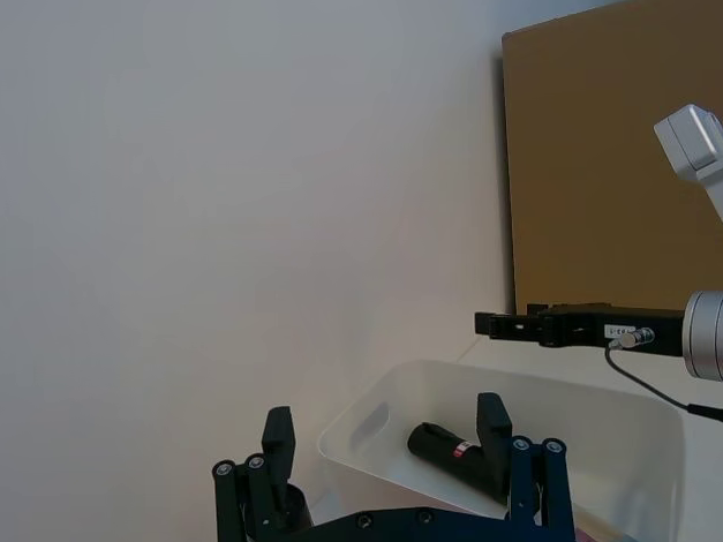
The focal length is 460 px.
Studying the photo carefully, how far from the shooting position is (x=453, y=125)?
2.304 ft

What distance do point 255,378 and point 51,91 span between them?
11.44 inches

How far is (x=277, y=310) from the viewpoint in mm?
468

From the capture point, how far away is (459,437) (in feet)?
1.787

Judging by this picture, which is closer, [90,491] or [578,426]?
[90,491]

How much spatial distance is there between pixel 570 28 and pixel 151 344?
74.0 cm

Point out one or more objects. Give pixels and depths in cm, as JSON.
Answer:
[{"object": "brown board", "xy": [618, 158], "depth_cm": 71.4}]

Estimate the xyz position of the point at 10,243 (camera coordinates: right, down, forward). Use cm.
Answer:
(-22.6, -1.8, 29.3)

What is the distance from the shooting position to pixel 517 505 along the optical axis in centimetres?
12.8

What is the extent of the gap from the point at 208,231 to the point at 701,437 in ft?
2.006

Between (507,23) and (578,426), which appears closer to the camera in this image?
(578,426)

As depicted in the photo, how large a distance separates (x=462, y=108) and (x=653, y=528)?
1.944 feet

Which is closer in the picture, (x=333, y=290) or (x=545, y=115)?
(x=333, y=290)

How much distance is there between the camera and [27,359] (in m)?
0.304

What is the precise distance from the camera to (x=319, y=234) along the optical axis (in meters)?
0.505

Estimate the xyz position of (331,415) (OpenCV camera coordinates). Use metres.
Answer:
(-0.036, 0.173, 0.545)

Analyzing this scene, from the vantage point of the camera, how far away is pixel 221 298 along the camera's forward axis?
0.416 metres

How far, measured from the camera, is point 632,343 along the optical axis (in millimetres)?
297
